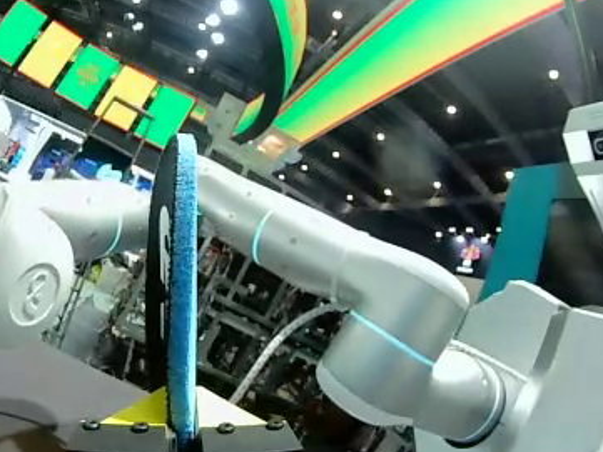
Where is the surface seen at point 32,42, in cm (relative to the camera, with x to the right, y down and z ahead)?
(-474.1, -379.6, 465.6)

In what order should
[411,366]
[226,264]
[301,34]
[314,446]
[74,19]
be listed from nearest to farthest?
1. [411,366]
2. [226,264]
3. [314,446]
4. [301,34]
5. [74,19]

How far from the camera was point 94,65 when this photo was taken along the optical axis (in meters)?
5.524

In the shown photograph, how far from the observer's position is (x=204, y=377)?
256.3cm

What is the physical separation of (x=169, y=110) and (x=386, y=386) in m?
6.908

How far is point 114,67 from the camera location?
18.744 ft

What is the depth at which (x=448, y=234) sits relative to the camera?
7216mm

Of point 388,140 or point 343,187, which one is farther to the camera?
point 343,187

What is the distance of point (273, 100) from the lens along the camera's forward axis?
19.190ft

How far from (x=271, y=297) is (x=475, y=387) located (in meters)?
2.174

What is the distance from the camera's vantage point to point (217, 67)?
606.8 centimetres

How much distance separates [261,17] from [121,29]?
320.8 centimetres

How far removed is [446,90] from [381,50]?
1186 millimetres

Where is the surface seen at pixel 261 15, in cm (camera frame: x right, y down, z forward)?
(-36.2, -301.1, 442.5)

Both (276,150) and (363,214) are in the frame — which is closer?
(276,150)

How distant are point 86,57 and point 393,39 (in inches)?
217.19

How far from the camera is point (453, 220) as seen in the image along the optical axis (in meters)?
6.990

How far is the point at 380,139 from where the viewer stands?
6.371 metres

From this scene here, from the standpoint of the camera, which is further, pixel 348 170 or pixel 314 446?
pixel 348 170

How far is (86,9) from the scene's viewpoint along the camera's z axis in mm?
4890

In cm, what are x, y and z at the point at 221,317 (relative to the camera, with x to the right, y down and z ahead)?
(-53.0, 62.1, 228.9)

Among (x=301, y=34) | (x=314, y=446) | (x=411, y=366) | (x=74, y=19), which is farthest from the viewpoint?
(x=74, y=19)

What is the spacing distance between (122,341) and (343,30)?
4.995m
